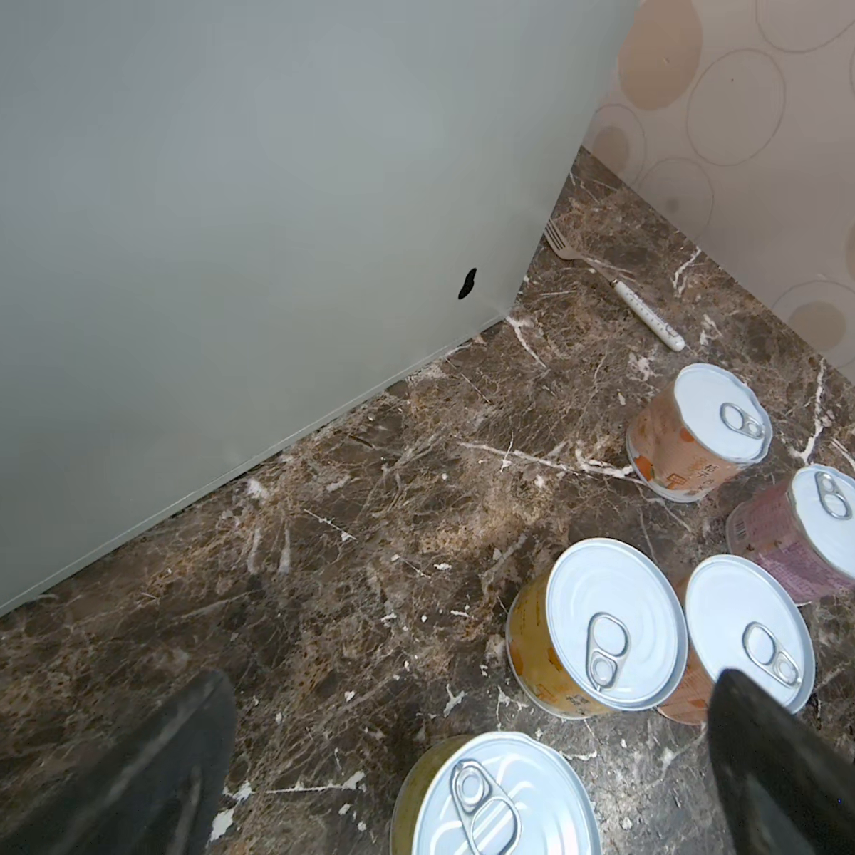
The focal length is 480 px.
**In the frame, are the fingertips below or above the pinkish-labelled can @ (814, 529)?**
below

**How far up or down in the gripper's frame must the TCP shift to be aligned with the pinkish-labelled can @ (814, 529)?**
0.100 m down

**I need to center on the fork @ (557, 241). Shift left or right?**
right

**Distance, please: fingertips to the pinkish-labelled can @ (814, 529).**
0.296 m

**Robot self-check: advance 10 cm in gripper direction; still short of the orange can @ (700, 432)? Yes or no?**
yes

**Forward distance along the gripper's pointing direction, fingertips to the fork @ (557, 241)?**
0.438 m

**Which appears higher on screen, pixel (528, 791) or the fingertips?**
the fingertips

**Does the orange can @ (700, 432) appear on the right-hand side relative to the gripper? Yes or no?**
yes

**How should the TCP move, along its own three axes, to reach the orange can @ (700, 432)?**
0.154 m right, 0.055 m down, 0.213 m forward

